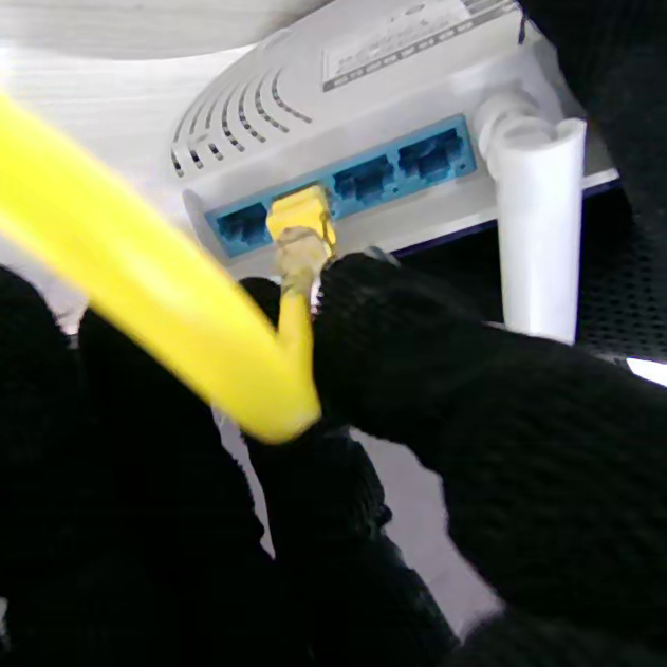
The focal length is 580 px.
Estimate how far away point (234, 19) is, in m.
0.20
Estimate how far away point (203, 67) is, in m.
0.22
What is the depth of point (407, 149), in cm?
11.1
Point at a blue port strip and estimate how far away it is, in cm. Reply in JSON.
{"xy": [428, 158], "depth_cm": 11.1}
